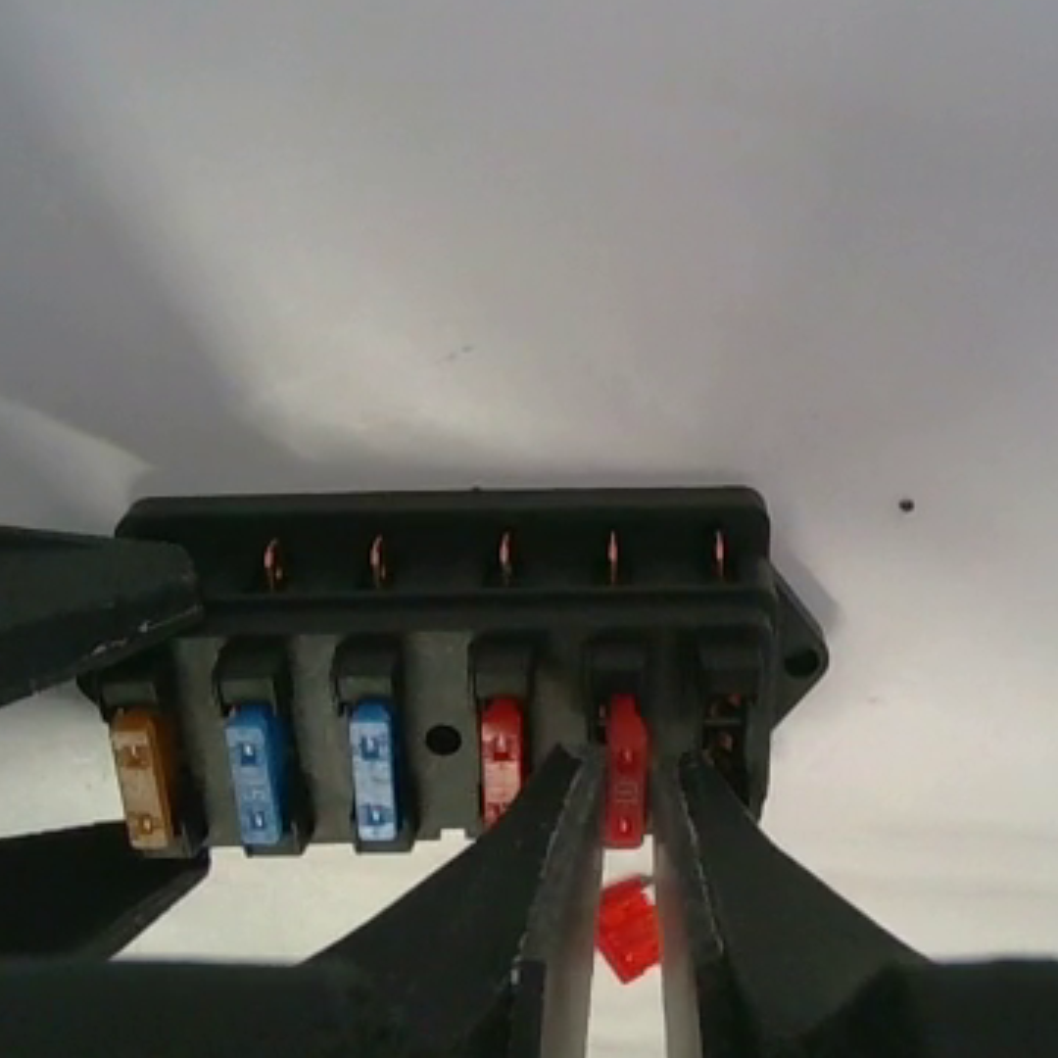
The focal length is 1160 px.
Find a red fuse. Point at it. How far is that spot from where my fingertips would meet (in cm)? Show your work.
Where the fingertips would meet: at (605, 771), depth: about 14.9 cm
Red fuse: at (624, 827), depth: about 16.0 cm
Ahead = object depth - fingertip depth = 16.0 - 14.9 = 1.1 cm
Right of the fingertips: about 0.2 cm
Down from the fingertips: about 0.9 cm
Distance = sqrt(ahead^2 + right^2 + down^2) = sqrt(1.1^2 + 0.2^2 + 0.9^2) = 1.4 cm
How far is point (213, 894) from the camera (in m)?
0.20
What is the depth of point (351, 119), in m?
0.15
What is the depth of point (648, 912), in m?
0.21
